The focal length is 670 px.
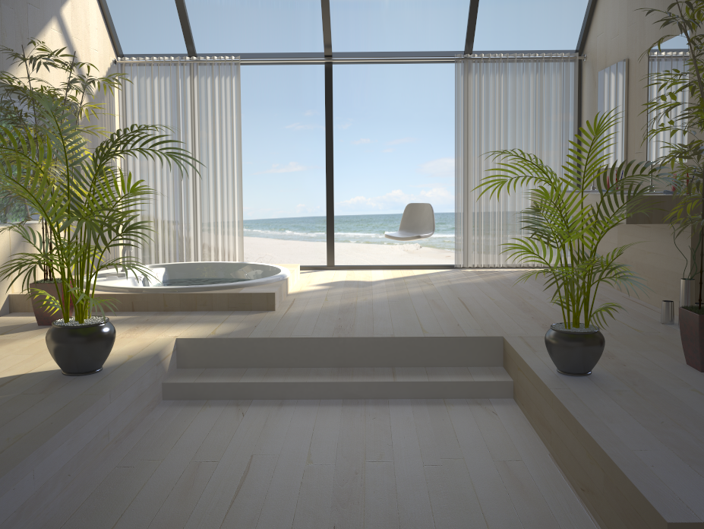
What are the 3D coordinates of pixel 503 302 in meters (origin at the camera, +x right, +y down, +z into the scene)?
(1.08, 0.27, 4.82)

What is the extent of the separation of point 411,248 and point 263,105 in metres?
5.12

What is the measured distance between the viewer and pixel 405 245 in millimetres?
17001

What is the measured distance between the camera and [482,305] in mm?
4709

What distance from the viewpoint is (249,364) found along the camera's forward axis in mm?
3823

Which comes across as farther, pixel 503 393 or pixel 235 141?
pixel 235 141

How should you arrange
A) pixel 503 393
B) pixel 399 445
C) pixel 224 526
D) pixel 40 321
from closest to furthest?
pixel 224 526 → pixel 399 445 → pixel 503 393 → pixel 40 321

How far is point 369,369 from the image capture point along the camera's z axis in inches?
149

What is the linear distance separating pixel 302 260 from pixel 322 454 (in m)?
14.2

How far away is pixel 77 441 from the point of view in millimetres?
2554

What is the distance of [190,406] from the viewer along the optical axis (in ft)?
11.4

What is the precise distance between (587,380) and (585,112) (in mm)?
4177

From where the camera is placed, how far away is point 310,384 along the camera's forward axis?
3549 mm

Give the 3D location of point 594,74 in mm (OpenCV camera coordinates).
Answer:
(2247, -1763, 6111)

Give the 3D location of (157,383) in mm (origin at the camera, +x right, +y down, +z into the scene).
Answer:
(-994, 605, 3495)

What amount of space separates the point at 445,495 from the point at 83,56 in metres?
4.99

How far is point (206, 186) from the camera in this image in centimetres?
663

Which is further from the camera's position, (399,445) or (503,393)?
(503,393)

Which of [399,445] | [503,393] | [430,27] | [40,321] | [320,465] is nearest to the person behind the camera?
[320,465]

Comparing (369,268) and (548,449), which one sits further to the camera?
(369,268)

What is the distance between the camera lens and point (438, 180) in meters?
16.7

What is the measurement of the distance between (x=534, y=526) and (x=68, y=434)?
165 cm

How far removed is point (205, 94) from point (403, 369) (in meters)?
3.96
